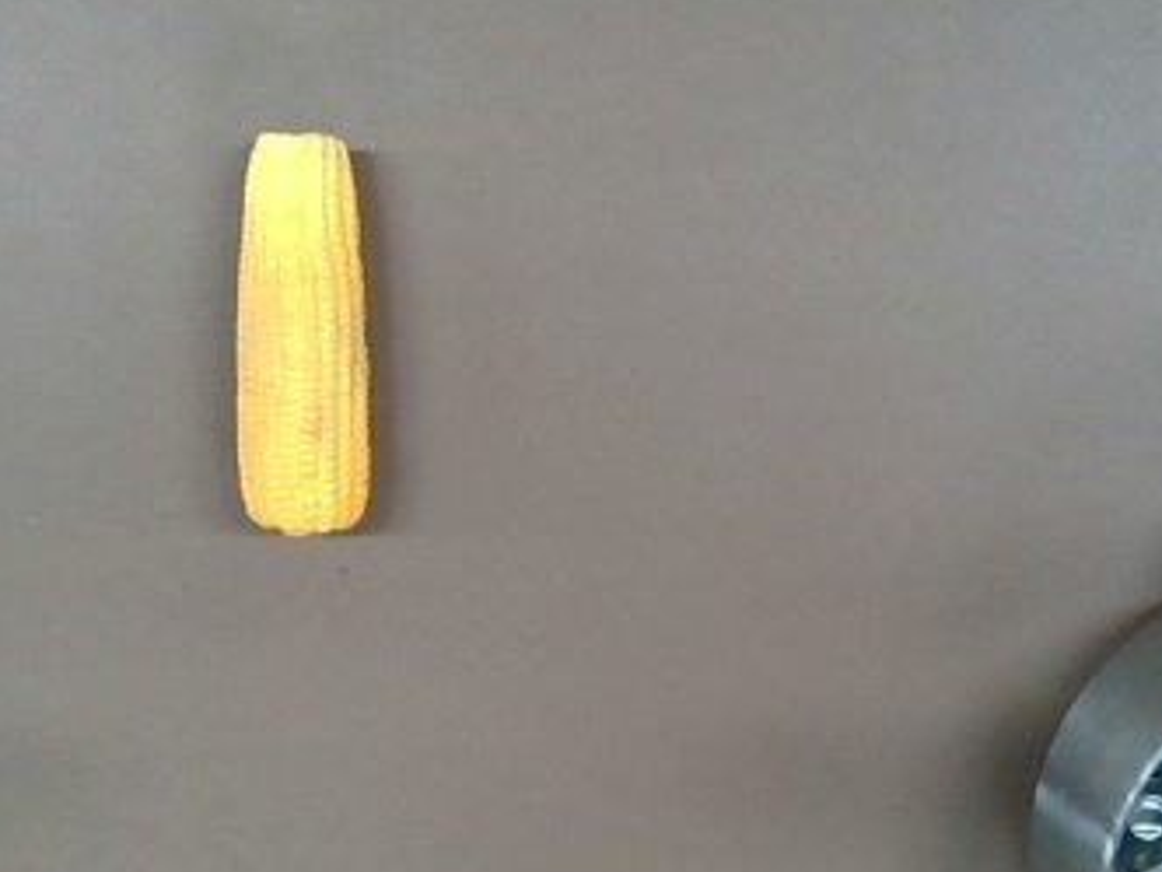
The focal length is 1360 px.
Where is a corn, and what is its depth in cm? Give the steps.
Position in the image: (302, 288)
Edges: (304, 134), (304, 534)
Span in the image = 534 - 134 = 400 px
True span ≈ 15.1 cm
Distance = focal length × true span / span in the image = 1360 × 15.1 / 400 = 51.3 cm
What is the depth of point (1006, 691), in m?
0.589
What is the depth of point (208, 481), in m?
0.563
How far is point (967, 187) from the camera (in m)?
0.547
